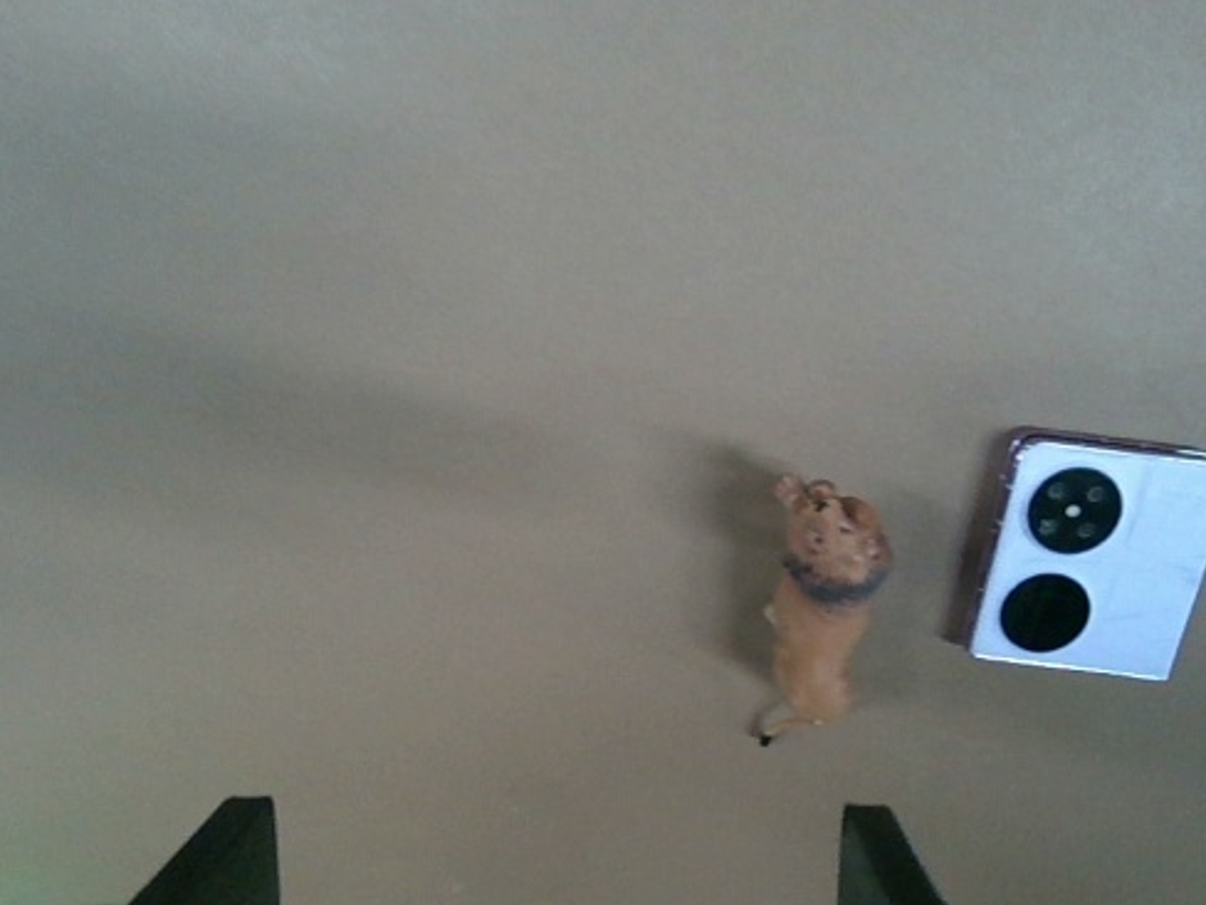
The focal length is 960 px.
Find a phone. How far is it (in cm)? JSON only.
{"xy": [1103, 525], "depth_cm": 32.9}
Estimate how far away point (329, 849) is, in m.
0.43
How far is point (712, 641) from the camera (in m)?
0.38
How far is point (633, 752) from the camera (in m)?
0.40
